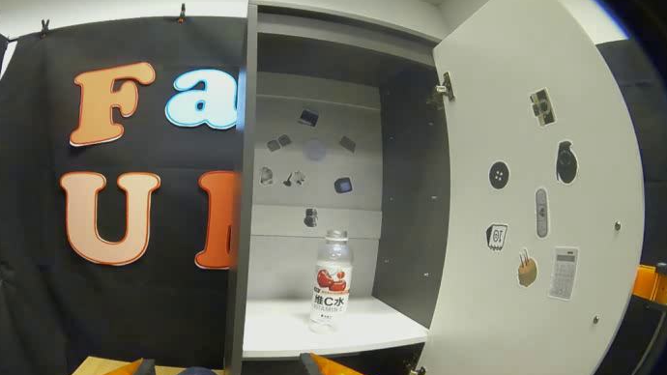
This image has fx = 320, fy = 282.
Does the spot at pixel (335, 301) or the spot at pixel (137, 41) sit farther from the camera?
The spot at pixel (137, 41).

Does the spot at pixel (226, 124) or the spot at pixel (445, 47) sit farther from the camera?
The spot at pixel (226, 124).

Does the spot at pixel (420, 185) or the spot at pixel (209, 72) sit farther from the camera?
The spot at pixel (209, 72).

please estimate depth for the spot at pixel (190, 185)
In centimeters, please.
79.6cm.

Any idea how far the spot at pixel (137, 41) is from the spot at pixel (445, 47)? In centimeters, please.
94.9cm.

